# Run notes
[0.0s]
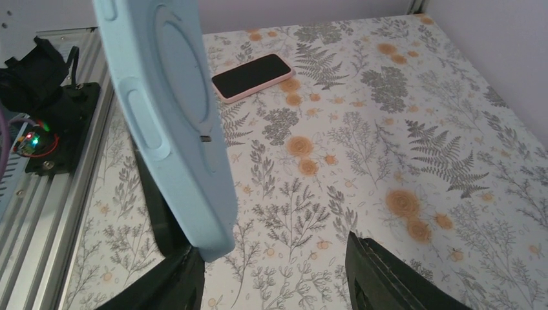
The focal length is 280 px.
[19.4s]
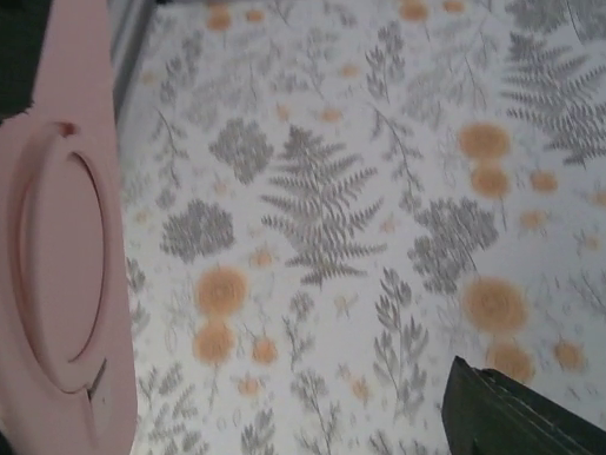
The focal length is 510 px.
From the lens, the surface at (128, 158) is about 453 millimetres away.
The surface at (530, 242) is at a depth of 393 millimetres.
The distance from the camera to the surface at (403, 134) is 449 millimetres.
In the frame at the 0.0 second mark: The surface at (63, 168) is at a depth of 418 millimetres.
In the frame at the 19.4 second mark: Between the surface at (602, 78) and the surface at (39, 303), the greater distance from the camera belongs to the surface at (602, 78).
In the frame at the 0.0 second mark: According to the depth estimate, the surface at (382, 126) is 465 millimetres from the camera.
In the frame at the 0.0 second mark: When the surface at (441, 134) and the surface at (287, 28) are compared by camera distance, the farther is the surface at (287, 28).
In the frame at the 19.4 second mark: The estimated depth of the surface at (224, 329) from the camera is 367 millimetres.
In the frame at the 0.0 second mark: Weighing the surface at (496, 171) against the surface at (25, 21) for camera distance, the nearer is the surface at (25, 21).
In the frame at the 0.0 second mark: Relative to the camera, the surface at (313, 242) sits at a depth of 358 millimetres.
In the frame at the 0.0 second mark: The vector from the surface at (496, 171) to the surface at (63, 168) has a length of 654 millimetres.
